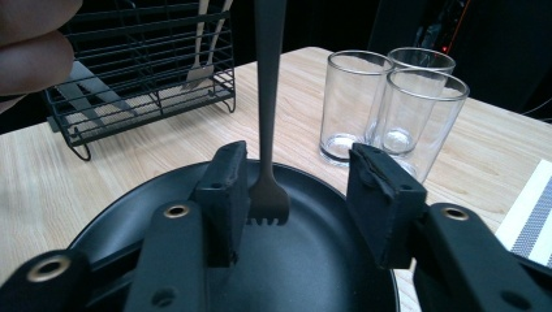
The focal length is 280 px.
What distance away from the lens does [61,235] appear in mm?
238

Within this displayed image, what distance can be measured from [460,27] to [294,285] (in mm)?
1984

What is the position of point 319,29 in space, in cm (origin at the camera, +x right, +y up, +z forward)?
(22.7, 64.8, 143.9)

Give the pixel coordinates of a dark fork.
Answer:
[270, 98]

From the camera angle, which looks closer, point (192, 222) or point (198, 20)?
point (192, 222)

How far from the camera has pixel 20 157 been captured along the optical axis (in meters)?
0.318

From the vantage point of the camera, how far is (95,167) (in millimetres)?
309

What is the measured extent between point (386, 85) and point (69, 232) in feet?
0.978

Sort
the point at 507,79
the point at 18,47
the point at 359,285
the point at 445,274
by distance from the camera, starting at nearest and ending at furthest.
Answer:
the point at 445,274
the point at 18,47
the point at 359,285
the point at 507,79

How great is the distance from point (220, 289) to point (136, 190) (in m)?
0.107

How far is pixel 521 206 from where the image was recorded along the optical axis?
10.67 inches

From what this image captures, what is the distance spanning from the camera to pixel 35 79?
0.099 meters

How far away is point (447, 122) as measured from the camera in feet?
0.733

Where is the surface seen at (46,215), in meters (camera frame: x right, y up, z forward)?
(-0.209, -0.054, 0.255)

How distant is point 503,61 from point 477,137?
56.76 inches

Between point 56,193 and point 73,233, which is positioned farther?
point 56,193

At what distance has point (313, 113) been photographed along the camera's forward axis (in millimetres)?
407

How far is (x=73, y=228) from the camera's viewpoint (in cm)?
24.5
